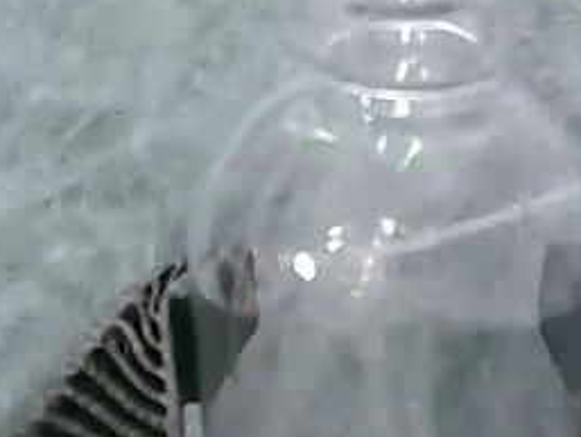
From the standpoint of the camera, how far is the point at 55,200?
27.0 centimetres

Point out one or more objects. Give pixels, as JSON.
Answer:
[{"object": "clear bottle", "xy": [389, 279]}]

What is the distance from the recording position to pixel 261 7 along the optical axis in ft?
0.96

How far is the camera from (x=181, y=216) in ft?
0.86

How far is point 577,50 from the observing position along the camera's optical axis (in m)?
0.28

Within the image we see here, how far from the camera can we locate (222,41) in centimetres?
29.0

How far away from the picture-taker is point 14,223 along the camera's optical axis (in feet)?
0.88

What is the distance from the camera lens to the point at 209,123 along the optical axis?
27.5 centimetres

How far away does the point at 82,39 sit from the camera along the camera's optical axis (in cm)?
29.5

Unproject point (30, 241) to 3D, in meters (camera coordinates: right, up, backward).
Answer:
(-0.063, -0.005, -0.264)
